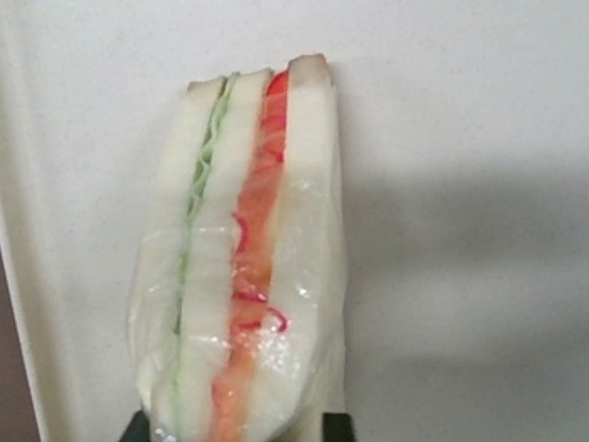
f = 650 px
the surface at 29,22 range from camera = 8.2 inches.
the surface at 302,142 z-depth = 6.7 inches.
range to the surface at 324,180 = 6.5 inches.
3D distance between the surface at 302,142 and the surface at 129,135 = 2.8 inches.
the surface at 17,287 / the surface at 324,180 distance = 4.7 inches.
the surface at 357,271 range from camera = 8.5 inches.
